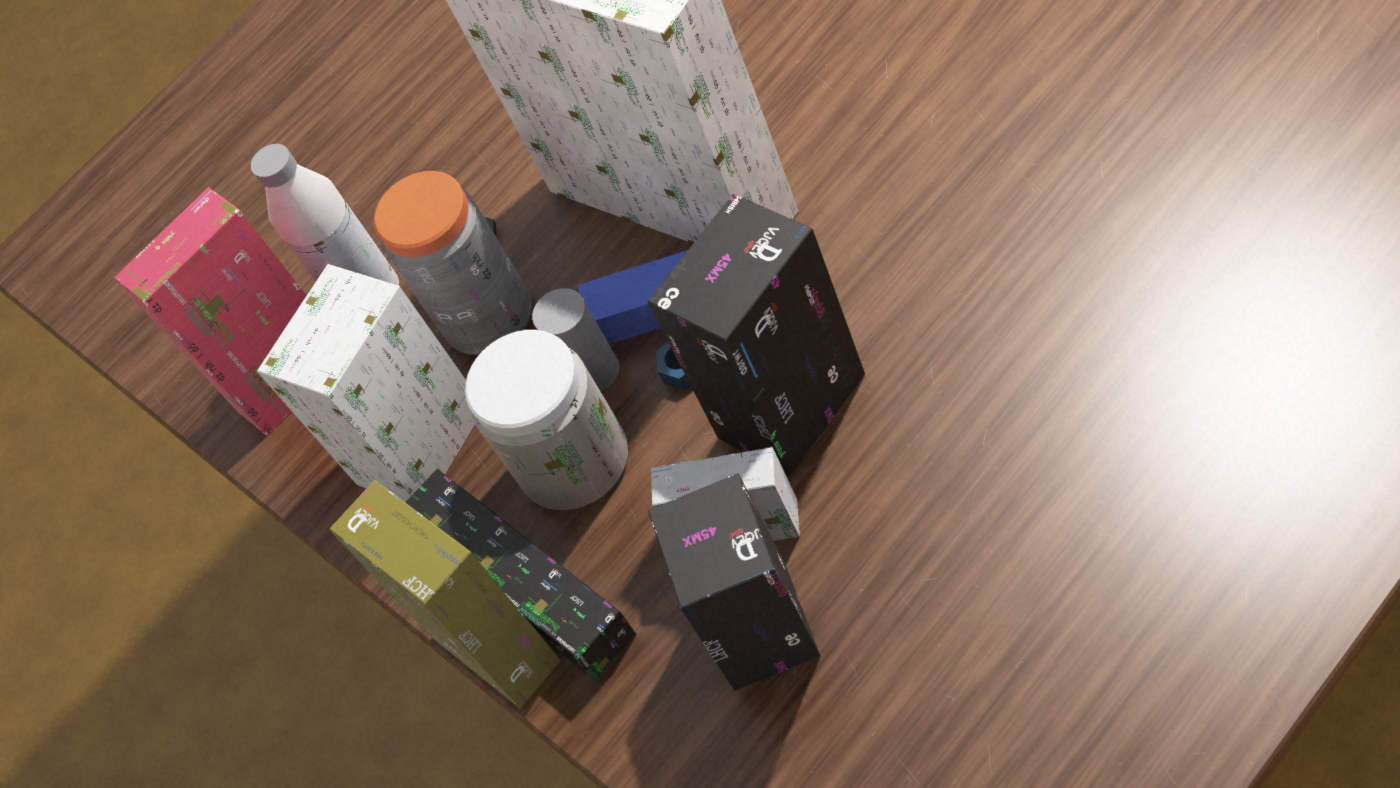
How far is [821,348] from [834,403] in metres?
0.062

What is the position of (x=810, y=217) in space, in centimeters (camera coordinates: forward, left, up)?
(137.0, -8.3, 13.3)

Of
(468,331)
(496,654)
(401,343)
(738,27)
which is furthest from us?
(738,27)

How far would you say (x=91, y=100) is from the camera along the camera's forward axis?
3.028m

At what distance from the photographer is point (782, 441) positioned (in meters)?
1.227

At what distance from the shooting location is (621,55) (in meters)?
1.199

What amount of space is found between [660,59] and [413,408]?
0.305 metres

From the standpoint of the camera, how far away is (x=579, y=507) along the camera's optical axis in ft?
4.208

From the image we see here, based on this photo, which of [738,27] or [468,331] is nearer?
[468,331]

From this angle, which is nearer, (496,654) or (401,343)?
(496,654)

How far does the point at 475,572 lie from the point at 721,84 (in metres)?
0.370

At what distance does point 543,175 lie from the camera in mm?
1433

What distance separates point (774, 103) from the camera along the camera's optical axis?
1.439 metres

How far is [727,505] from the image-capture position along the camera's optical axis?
110.5 centimetres

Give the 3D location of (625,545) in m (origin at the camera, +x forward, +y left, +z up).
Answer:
(1.264, 0.052, -0.105)

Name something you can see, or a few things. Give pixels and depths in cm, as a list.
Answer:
- jar (546, 419): 119.7 cm

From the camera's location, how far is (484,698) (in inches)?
88.24

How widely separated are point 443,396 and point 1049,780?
0.504m
